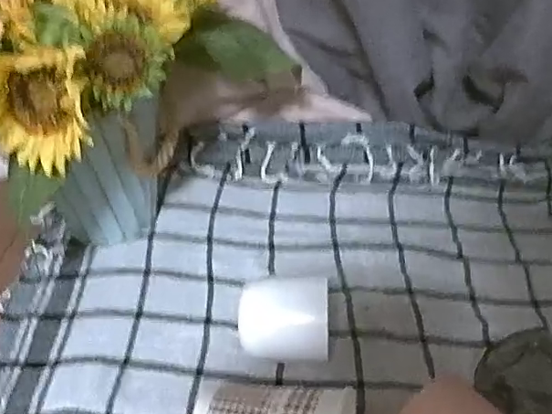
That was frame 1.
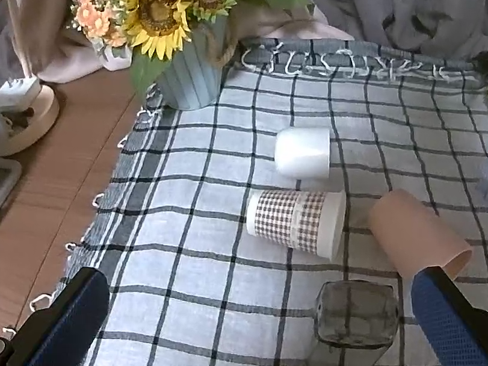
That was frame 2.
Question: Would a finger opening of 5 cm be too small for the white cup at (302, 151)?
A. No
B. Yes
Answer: B

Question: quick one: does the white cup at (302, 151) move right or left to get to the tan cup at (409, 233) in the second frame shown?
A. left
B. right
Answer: B

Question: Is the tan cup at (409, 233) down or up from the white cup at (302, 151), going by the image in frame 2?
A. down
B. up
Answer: A

